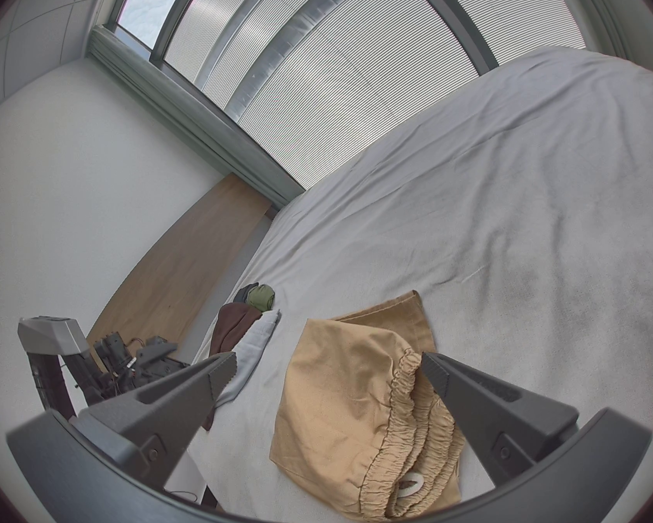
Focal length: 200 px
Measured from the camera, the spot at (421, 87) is 0.787 metres away.
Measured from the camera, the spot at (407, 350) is 0.176 metres away.
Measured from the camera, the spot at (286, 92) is 0.956 metres away.
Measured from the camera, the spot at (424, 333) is 0.218 metres away.
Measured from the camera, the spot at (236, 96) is 1.009 metres away.
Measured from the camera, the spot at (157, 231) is 0.914 metres away.
